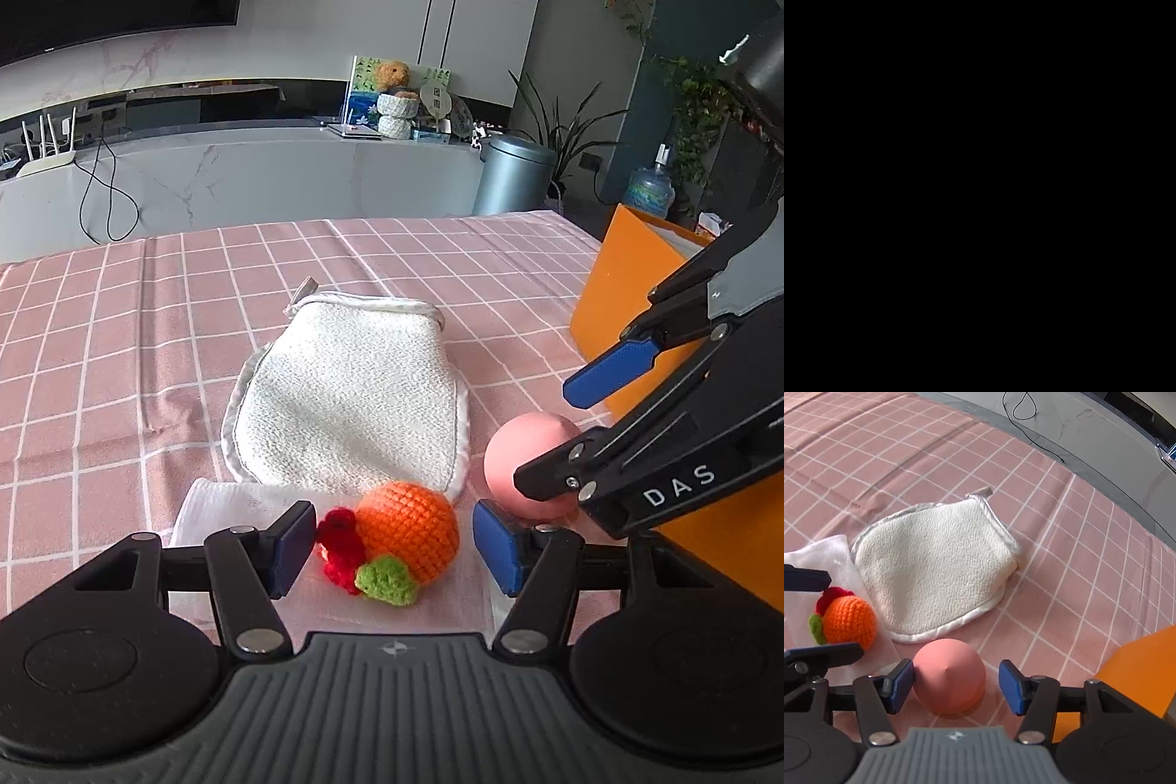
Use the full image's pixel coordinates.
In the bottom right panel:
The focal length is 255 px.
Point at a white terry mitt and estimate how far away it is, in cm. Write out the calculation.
Pixel: (935, 573)
Edges: (870, 598), (1007, 529)
Apparent size = √((1007 - 870)² + (598 - 529)²) = 153 px
Physical size ≈ 12.7 cm
Depth = focal length · physical size / apparent size = 255 · 12.7 / 153 = 21.2 cm
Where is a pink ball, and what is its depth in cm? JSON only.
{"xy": [950, 681], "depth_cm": 13.8}
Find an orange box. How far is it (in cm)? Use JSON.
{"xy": [1165, 654], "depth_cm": 13.3}
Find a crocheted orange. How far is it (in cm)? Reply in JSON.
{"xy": [848, 619], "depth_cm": 15.7}
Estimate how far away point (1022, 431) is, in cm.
105.9
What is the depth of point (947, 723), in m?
0.182
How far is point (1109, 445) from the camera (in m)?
0.887
